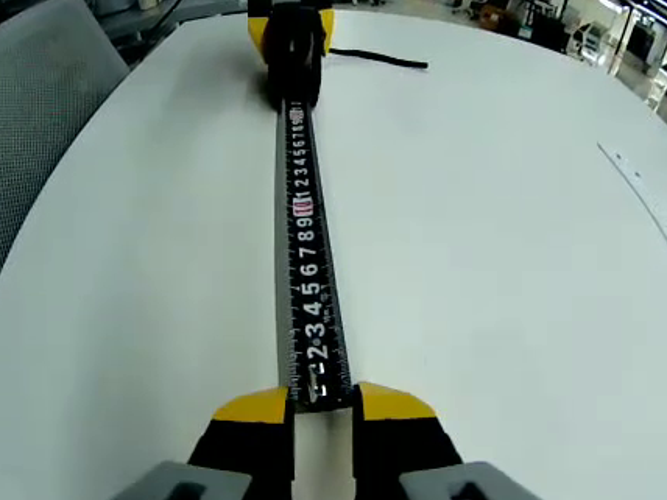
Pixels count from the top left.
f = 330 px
| viewer distance to pixel (384, 44) (mm) | 395 |
| pixel (184, 204) distance to camera (mm) | 191 |
| pixel (543, 206) to pixel (522, 351) depth separation (mm) | 67 |
| pixel (513, 108) distance from lens (mm) | 311 |
| straight-line distance pixel (184, 204) to pixel (384, 44) (mm) | 369 |
